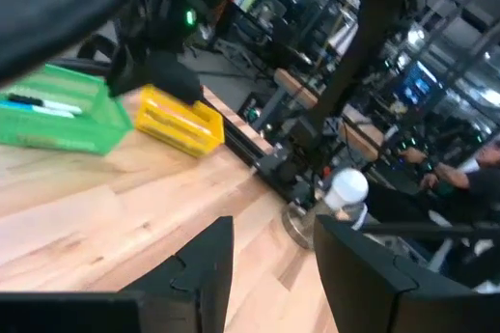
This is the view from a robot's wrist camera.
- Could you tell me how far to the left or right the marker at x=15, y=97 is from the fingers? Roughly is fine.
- 12 inches to the left
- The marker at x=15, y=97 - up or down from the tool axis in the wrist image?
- up
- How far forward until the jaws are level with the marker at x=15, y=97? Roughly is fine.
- 12 inches
